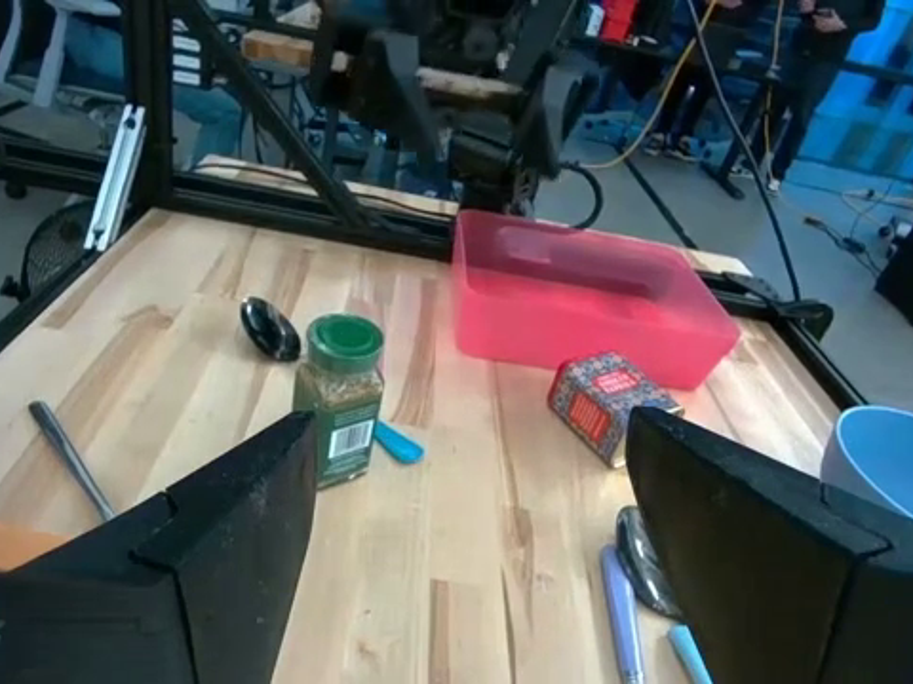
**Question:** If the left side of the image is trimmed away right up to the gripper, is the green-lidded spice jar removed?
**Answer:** yes

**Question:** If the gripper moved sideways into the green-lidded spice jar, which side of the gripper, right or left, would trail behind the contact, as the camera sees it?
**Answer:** right

